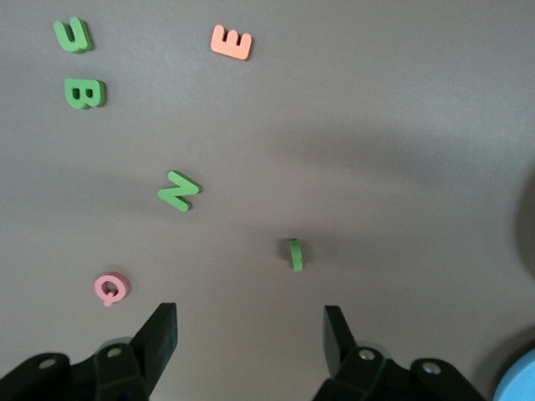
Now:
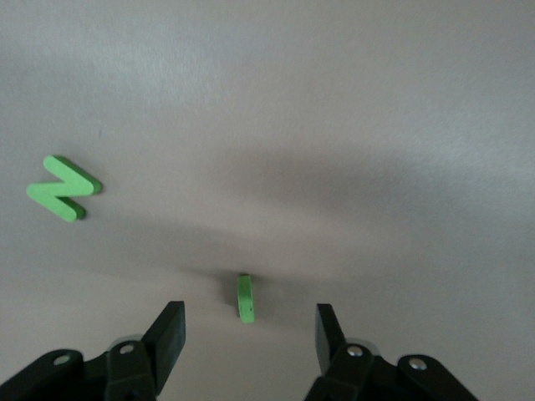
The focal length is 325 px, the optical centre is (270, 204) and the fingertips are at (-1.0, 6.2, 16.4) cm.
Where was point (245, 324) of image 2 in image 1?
[296, 272]
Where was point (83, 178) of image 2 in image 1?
[191, 184]
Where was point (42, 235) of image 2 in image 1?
[165, 220]
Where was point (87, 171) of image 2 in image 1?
[192, 179]
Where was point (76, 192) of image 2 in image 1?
[187, 193]
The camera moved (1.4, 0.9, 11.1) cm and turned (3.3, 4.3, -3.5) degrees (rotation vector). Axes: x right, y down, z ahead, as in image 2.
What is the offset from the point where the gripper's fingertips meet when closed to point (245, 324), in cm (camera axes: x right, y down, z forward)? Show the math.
Match in image 1: (296, 272)
Lens distortion: small
Without the rotation = (296, 272) rotated by (-3.3, -4.3, 3.5) degrees = (267, 292)
Shift in y = 292 - 324 = -32 px
Pixels from centre = 292 - 204 = 88 px
Depth = (focal length * move down - pixels from centre * move ahead) / shift = (325 * 0.9 - 88 * 11.1) / (-32) = (292.5 - 976.8) / (-32) = -684.3 / (-32) = 21.4 cm
Right of the camera = (x - centre x) * depth / focal length = (245 - 270) * 21.4 / 325 = -1.6 cm
Down from the camera = (y - centre y) * depth / focal length = (324 - 204) * 21.4 / 325 = 7.9 cm
Offset = (right, down, depth) - fingertips = (-1.6, 7.9, 21.4) - (-1.0, 6.2, 16.4) = (-0.6, 1.7, 5.0) cm
Between the fingers? no
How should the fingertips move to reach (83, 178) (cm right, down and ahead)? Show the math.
Match in image 1: (191, 184)
Lens distortion: small
Without the rotation = (191, 184) rotated by (-3.3, -4.3, 3.5) degrees = (166, 197)
Shift in x = 166 - 83 = 83 px
Pixels from centre = 166 - 270 = -104 px
Depth = (focal length * move right - pixels from centre * move ahead) / shift = (325 * 1.4 - (-104) * 11.1) / 83 = (455 - (-1154.4)) / 83 = 1609.4 / 83 = 19.4 cm
Right of the camera = (x - centre x) * depth / focal length = (83 - 270) * 19.4 / 325 = -11.2 cm
Down from the camera = (y - centre y) * depth / focal length = (178 - 204) * 19.4 / 325 = -1.6 cm
Offset = (right, down, depth) - fingertips = (-11.2, -1.6, 19.4) - (-1.0, 6.2, 16.4) = (-10.2, -7.8, 3.0) cm
Between the fingers? no
